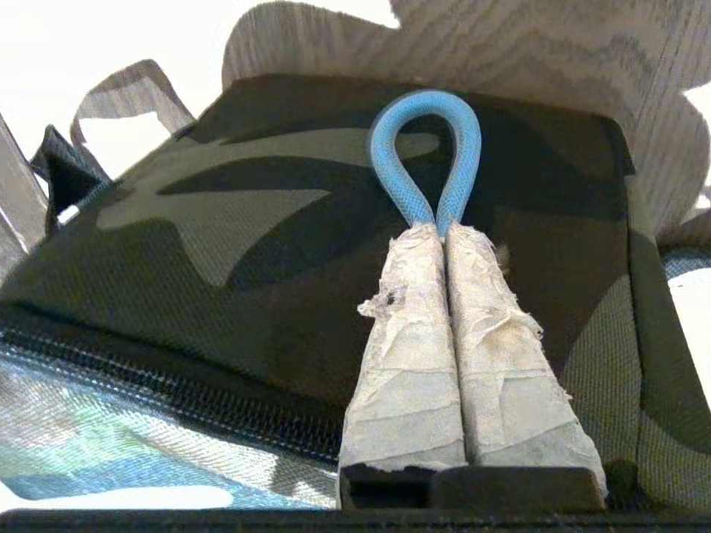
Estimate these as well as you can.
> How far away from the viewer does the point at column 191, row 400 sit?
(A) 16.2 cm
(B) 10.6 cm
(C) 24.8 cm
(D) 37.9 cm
B
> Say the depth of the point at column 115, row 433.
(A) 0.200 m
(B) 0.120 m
B
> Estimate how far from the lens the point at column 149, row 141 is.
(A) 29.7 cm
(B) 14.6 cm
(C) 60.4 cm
A
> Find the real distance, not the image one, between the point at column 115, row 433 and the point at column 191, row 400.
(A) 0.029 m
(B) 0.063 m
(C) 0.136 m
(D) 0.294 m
A
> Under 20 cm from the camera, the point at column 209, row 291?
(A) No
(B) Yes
B
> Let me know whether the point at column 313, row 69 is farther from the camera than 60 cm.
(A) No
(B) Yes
A
